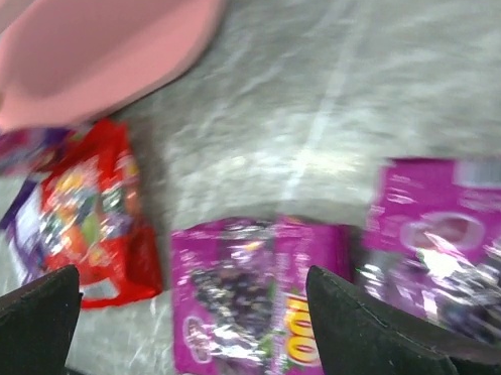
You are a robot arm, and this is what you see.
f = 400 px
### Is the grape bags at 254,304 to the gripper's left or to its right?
Right

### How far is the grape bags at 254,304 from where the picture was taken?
30.3 centimetres

